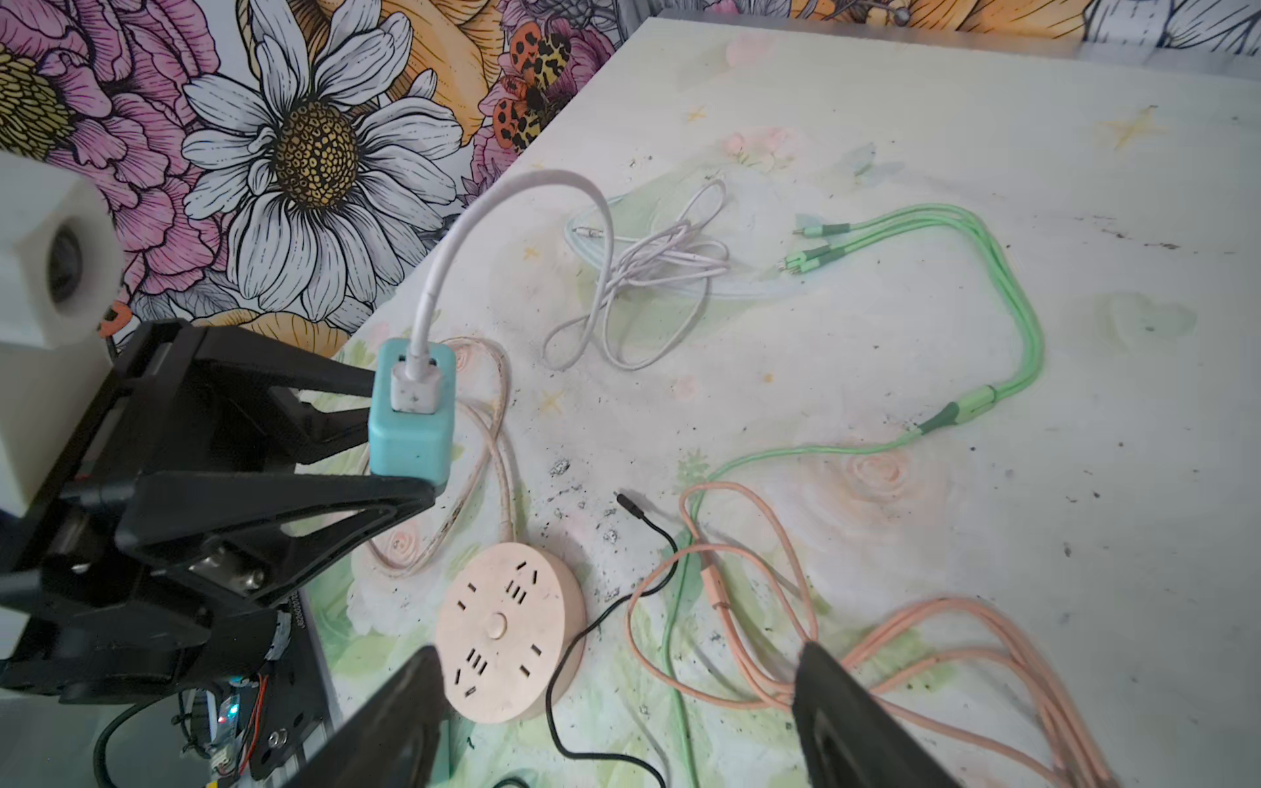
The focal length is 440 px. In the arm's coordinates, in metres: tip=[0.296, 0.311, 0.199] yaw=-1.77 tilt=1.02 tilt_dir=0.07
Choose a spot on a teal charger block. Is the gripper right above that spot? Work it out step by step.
Teal charger block: at (409, 438)
Spot straight below the gripper: (742, 668)
Error right in the picture ≈ -0.072 m
Error up in the picture ≈ 0.064 m
Picture right, in the arm's axes = (cos(yaw), sin(yaw)) = (cos(-1.77), sin(-1.77)) = (-0.198, -0.980)
Picture up, in the arm's axes = (-sin(yaw), cos(yaw)) = (0.980, -0.198)
Move = error right * picture right + error up * picture up = -0.072 * (-0.198, -0.980) + 0.064 * (0.980, -0.198) = (0.077, 0.058) m
Goal = tip + move = (0.296, 0.311) + (0.077, 0.058) = (0.373, 0.369) m
Length of the move = sqrt(0.077^2 + 0.058^2) = 0.096 m
Lined up (within 0.02 m)? 0.096 >= 0.02, so no
